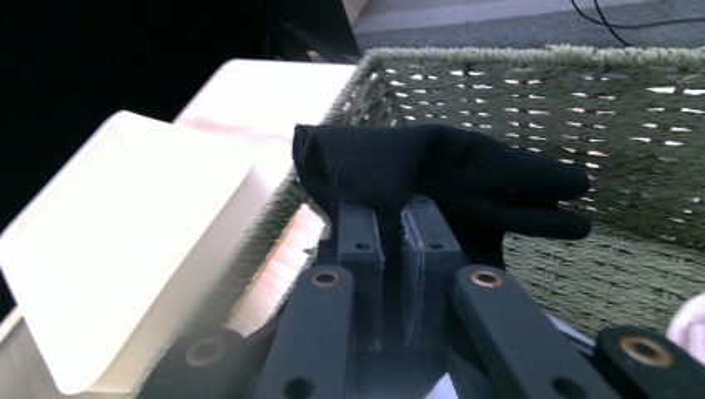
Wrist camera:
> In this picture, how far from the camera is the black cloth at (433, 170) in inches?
~4.3 inches.
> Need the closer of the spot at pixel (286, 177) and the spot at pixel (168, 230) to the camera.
The spot at pixel (286, 177).
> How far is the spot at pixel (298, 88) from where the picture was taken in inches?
~17.0 inches.
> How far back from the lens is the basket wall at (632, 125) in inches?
~6.0 inches.
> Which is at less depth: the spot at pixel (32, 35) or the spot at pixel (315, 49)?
The spot at pixel (32, 35).
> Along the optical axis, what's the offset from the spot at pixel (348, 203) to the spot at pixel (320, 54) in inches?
~52.1 inches.
